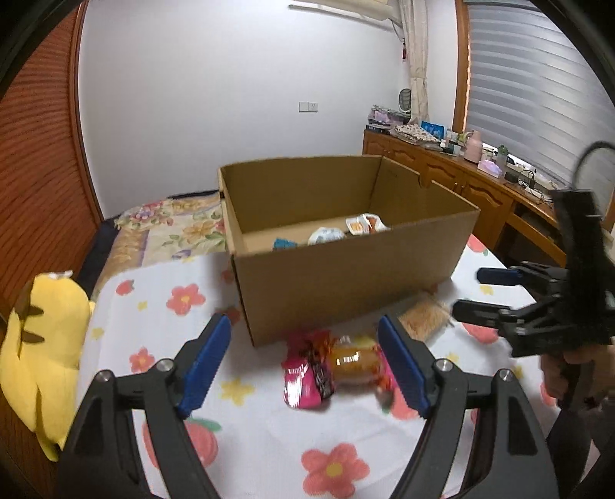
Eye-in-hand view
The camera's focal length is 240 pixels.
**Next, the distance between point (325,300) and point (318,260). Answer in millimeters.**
~54 millimeters

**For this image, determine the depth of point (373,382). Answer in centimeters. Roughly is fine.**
~20 centimeters

